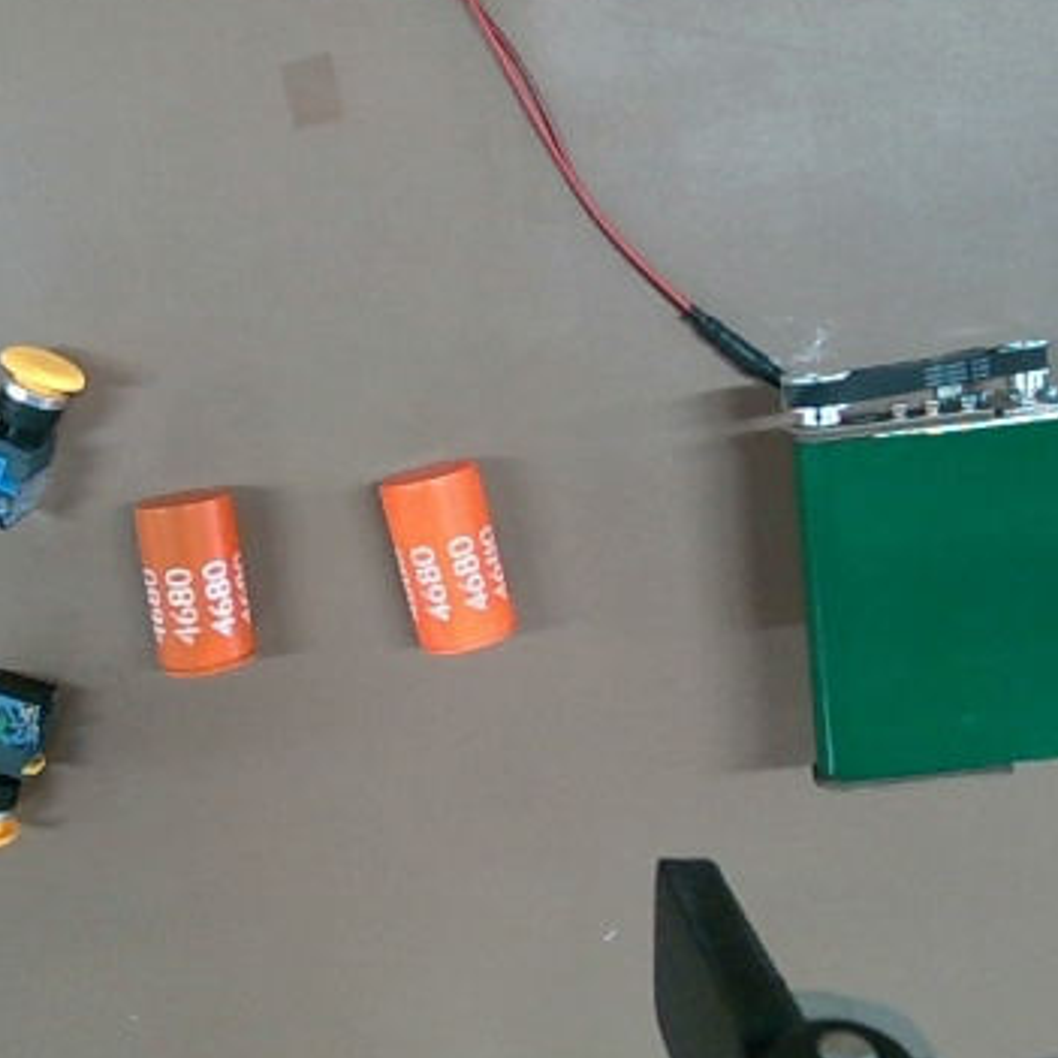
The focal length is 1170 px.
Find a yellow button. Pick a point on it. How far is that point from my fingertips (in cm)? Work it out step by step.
Where the fingertips would meet: at (318, 892), depth ≈ 16.4 cm
Yellow button: at (37, 369), depth ≈ 52.7 cm
Forward = object depth − fingertip depth = 52.7 − 16.4 = 36.3 cm
Right of the fingertips ≈ -15.0 cm
Down from the fingertips ≈ -9.9 cm
Straight-line distance = √(forward² + right² + down²) = √(36.3² + (-15.0)² + (-9.9)²) = 40.5 cm
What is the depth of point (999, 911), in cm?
58.0
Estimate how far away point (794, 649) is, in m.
0.564
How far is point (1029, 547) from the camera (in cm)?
48.3
